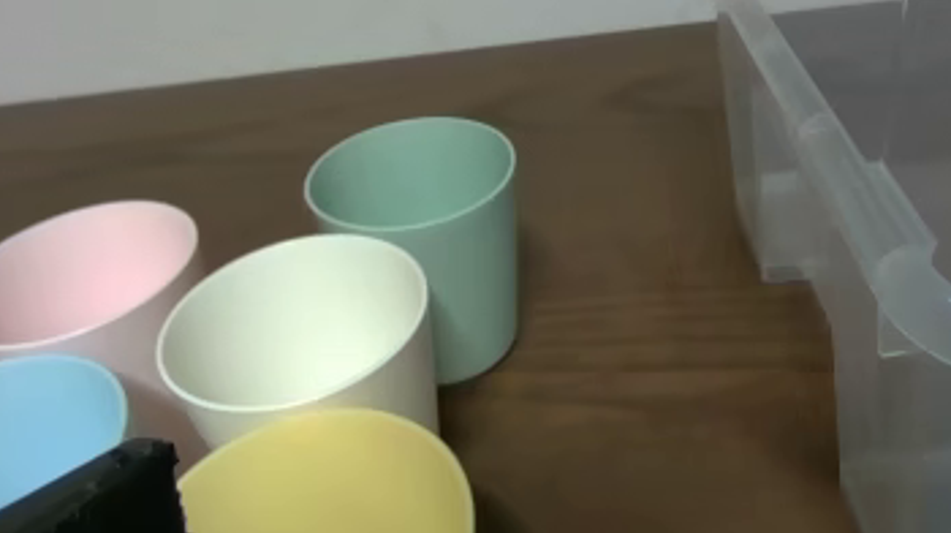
Input: hmm, the yellow cup at (327, 501)... left of my hand or right?
Output: left
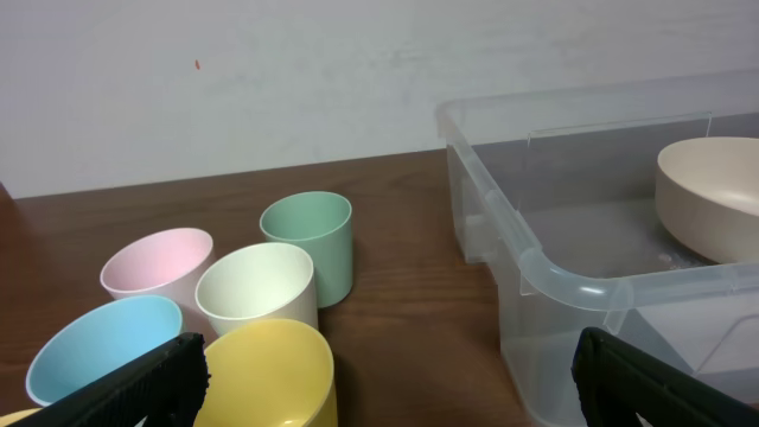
Input: hmm, the yellow cup at (269, 359)... left of my hand or right?
Output: left
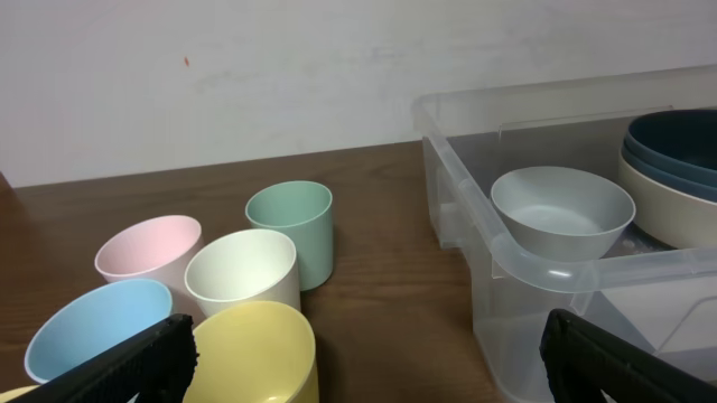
Input: hmm, the bowl at (566, 211)... left of my hand or right?
Output: right
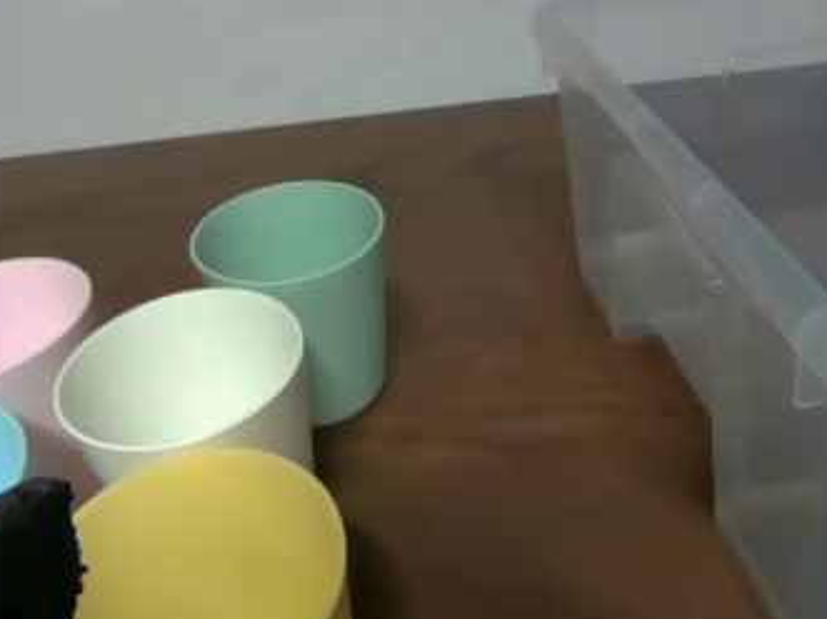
Input: hmm, the yellow cup at (211, 535)... left of my hand or right?
Output: left
